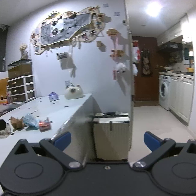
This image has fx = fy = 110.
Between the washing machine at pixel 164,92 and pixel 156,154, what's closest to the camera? Pixel 156,154.
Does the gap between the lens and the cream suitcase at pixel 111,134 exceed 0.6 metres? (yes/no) Yes.
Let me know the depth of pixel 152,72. 2.93 metres.
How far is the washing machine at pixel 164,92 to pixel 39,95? 2.63 metres.
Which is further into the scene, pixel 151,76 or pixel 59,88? Pixel 151,76.
